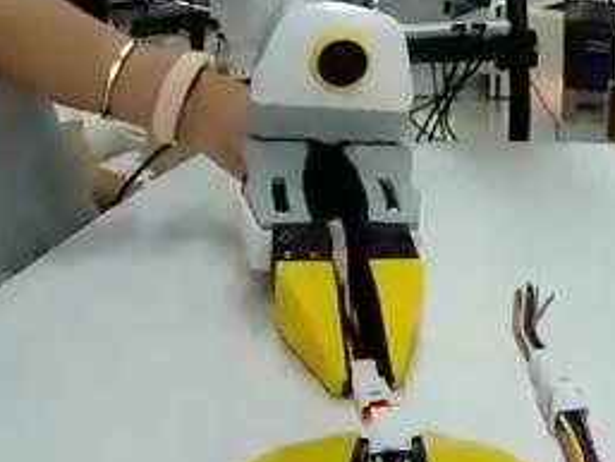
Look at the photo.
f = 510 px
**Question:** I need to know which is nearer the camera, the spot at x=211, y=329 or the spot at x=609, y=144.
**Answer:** The spot at x=211, y=329.

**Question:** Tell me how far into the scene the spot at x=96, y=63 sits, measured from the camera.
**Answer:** 288mm.

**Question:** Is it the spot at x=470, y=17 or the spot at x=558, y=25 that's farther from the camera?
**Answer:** The spot at x=558, y=25.

